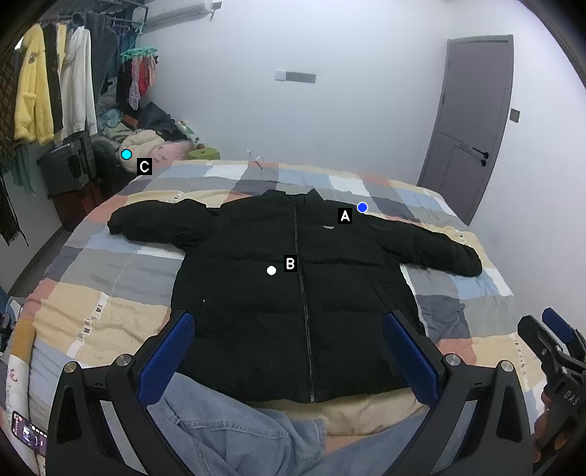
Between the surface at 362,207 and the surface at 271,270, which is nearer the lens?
The surface at 271,270
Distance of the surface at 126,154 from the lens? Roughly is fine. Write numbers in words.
One hundred forty-five centimetres
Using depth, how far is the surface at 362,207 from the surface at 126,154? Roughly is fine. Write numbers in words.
One hundred eighty-nine centimetres
